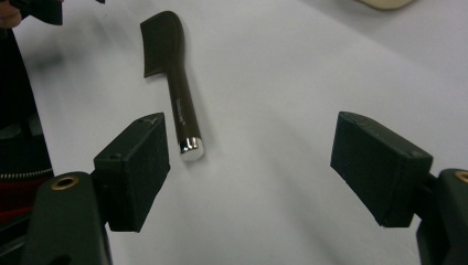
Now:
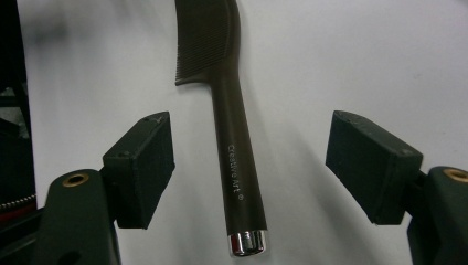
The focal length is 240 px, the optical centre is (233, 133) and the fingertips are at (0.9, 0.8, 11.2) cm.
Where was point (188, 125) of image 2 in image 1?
[154, 104]
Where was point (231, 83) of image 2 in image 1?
[178, 68]
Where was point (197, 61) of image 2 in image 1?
[157, 60]
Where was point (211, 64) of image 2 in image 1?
[166, 60]
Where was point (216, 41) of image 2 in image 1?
[169, 46]
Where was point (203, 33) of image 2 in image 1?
[160, 43]
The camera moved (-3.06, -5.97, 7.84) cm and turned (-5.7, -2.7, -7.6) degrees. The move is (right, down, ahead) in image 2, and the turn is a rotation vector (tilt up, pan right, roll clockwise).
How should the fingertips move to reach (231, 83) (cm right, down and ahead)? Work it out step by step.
Match in image 1: (178, 68)
Lens distortion: small
Without the rotation = (178, 68) rotated by (5.7, 2.7, 7.6) degrees = (199, 36)
Parallax in y = 36 − 83 = -47 px
Pixels from centre = 36 − 133 = -97 px
Depth = (focal length × move down − pixels from centre × move ahead) / parallax = (240 × (-5.97) − (-97) × 7.84) / (-47) = (-1432.8 − (-760.48)) / (-47) = -672.32 / (-47) = 14.3 cm
Right of the camera = (x − centre x) × depth / focal length = (231 − 233) × 14.3 / 240 = -0.1 cm
Down from the camera = (y − centre y) × depth / focal length = (83 − 133) × 14.3 / 240 = -3.0 cm
Offset = (right, down, depth) − fingertips = (-0.1, -3.0, 14.3) − (0.9, 0.8, 11.2) = (-1.0, -3.8, 3.1) cm
Between the fingers? no
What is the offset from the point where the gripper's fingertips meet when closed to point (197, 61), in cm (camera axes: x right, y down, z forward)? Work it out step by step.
Match in image 1: (157, 60)
Lens distortion: small
Without the rotation = (157, 60) rotated by (5.7, 2.7, 7.6) degrees = (179, 25)
Parallax in y = 25 − 61 = -36 px
Pixels from centre = 25 − 133 = -108 px
Depth = (focal length × move down − pixels from centre × move ahead) / parallax = (240 × (-5.97) − (-108) × 7.84) / (-36) = (-1432.8 − (-846.72)) / (-36) = -586.08 / (-36) = 16.3 cm
Right of the camera = (x − centre x) × depth / focal length = (197 − 233) × 16.3 / 240 = -2.4 cm
Down from the camera = (y − centre y) × depth / focal length = (61 − 133) × 16.3 / 240 = -4.9 cm
Offset = (right, down, depth) − fingertips = (-2.4, -4.9, 16.3) − (0.9, 0.8, 11.2) = (-3.3, -5.7, 5.1) cm
Between the fingers? no
